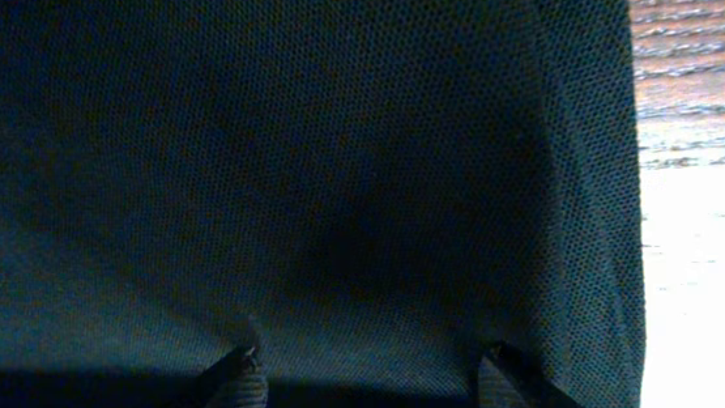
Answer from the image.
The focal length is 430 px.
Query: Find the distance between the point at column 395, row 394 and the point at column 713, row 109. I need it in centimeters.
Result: about 8.8 centimetres
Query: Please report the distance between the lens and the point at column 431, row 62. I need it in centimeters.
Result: about 7.5 centimetres
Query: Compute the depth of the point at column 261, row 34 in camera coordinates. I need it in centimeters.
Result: about 7.8 centimetres
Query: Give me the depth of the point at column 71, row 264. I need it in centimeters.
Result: about 10.8 centimetres
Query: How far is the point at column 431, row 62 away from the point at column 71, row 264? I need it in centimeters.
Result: about 10.1 centimetres
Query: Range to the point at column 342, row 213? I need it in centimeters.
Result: about 9.0 centimetres
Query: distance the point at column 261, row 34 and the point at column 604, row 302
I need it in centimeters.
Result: about 8.4 centimetres
